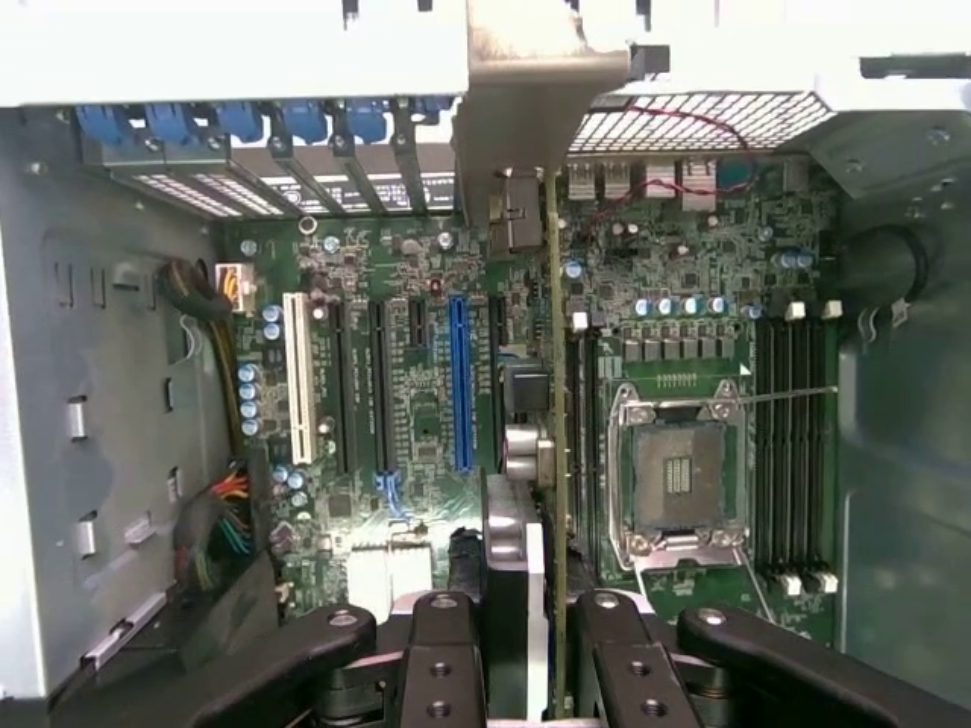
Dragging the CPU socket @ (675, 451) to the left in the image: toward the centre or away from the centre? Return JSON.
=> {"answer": "toward the centre"}
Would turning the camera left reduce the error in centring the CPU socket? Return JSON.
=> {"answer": "no"}
